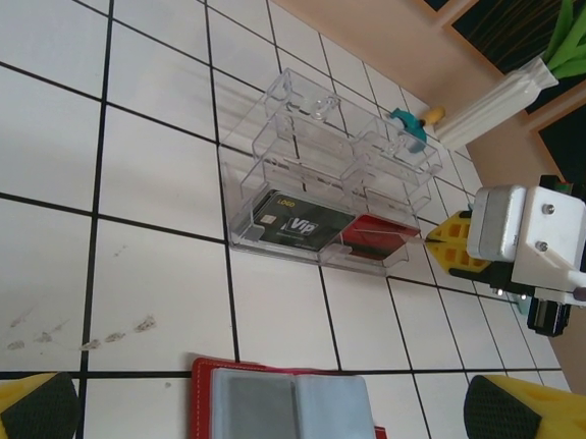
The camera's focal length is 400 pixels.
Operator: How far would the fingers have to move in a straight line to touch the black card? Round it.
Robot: Around 9 inches, I'd say.
